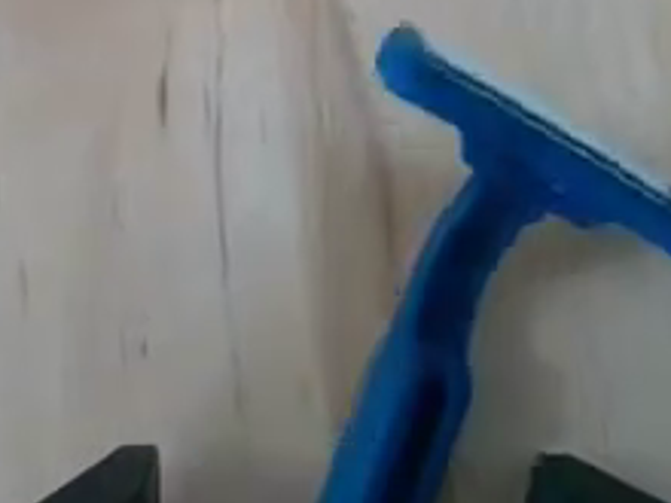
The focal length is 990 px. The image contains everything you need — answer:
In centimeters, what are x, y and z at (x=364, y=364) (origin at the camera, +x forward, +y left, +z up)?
(11.3, -0.3, -1.3)

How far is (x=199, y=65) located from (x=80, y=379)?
40 millimetres

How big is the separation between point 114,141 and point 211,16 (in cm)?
1.9

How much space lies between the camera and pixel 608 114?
120 millimetres

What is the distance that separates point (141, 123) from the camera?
0.119 metres

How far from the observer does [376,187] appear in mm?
118

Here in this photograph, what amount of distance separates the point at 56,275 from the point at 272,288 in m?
0.025

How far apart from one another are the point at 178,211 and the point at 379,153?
0.97 inches

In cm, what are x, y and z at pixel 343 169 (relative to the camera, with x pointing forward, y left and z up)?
(11.8, -0.1, 0.9)

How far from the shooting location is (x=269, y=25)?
0.122 metres

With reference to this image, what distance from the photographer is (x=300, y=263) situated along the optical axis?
0.378 feet

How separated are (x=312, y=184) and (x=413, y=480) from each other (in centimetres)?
3.6

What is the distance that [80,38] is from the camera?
0.121 metres

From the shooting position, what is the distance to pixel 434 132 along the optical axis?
11.9 centimetres

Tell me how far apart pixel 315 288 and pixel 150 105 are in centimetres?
3.0

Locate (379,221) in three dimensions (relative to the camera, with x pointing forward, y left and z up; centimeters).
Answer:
(11.7, -0.5, 0.3)

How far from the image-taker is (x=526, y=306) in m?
0.115

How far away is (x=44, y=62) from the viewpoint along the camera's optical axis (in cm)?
12.0
